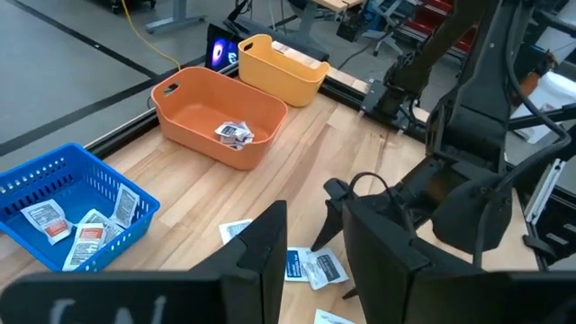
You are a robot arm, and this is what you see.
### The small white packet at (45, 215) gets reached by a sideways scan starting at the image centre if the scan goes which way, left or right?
left

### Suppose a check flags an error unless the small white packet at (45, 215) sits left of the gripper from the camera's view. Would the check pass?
yes

